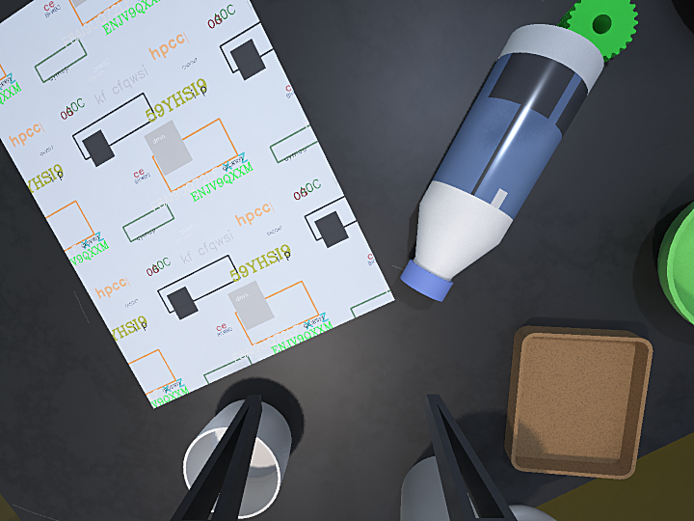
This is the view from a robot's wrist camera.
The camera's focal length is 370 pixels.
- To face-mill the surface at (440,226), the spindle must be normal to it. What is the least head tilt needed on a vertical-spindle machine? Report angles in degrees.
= 38
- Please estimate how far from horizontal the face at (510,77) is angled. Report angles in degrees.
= 43
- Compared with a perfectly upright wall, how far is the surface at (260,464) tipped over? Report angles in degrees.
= 90
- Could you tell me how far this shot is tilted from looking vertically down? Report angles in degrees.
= 10
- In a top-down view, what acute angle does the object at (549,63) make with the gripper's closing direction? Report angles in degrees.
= 63
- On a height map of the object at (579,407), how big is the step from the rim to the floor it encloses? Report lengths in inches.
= 0.5
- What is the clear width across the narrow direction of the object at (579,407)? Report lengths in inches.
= 3.0
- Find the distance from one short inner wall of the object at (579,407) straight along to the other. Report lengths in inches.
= 3.7
